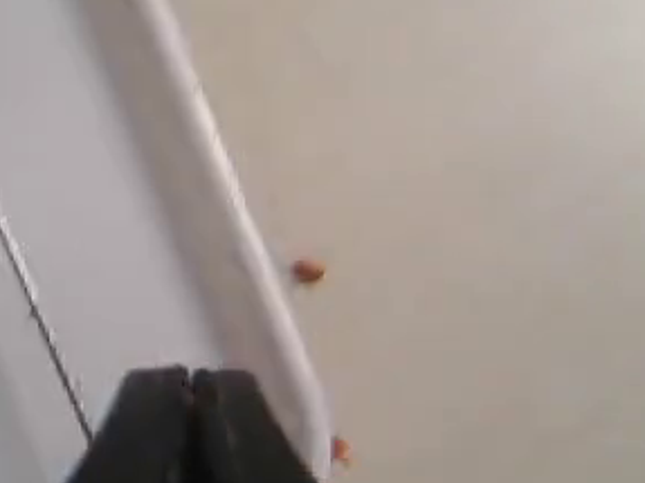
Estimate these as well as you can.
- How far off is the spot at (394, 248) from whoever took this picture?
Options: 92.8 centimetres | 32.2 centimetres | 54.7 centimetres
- 32.2 centimetres
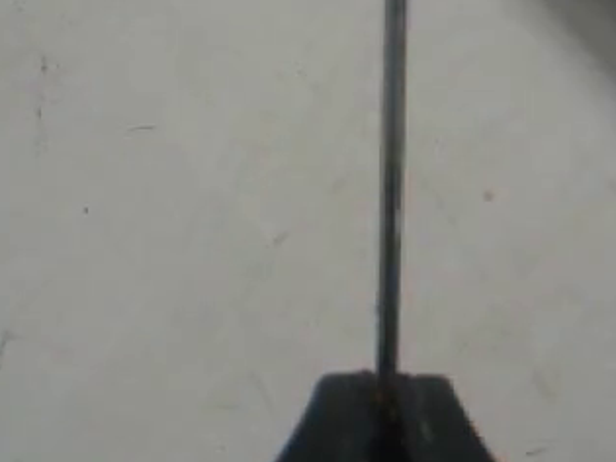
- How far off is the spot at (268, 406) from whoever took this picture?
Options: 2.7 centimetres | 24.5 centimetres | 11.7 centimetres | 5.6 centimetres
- 24.5 centimetres
